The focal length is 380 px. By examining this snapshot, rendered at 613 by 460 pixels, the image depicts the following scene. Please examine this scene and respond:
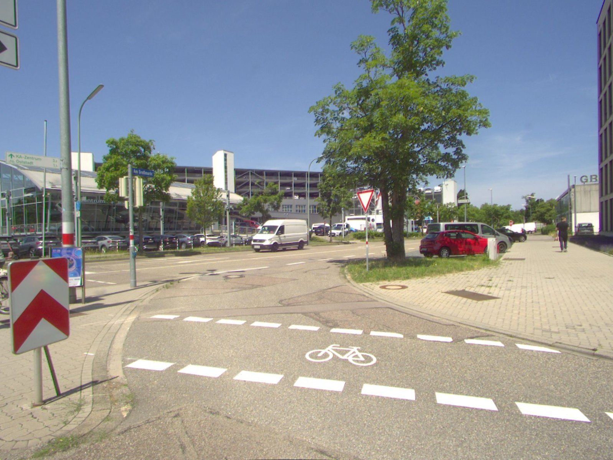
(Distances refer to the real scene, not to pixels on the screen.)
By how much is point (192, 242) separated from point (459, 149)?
28.0 metres

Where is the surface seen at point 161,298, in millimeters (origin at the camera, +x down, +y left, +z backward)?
(1602, 3521, -8949)

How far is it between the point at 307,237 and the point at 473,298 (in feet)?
81.5

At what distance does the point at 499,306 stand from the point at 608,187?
1675 inches

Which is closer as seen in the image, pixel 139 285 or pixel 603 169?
pixel 139 285

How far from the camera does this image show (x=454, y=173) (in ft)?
55.8

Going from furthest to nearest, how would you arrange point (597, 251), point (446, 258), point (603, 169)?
point (603, 169) → point (597, 251) → point (446, 258)

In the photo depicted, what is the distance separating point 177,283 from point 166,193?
17.1 metres

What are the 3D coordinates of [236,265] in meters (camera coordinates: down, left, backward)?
(1.70, 3.45, -18.42)

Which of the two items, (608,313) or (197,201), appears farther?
(197,201)

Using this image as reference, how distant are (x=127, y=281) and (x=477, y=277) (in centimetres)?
1129

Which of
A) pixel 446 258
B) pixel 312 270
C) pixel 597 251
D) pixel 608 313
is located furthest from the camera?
pixel 597 251

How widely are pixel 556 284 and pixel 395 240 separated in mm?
6209

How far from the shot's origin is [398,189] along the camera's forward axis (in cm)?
1525

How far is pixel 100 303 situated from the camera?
8.33 metres

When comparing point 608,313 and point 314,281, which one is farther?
point 314,281

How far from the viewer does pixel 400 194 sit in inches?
617

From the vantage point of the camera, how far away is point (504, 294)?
9097 mm

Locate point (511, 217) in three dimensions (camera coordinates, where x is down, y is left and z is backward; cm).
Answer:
(-213, -3735, -7079)

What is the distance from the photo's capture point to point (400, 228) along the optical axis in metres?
15.8

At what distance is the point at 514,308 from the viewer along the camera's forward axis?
7730mm

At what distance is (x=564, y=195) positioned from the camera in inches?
2814

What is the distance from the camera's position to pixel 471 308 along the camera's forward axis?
26.0 ft
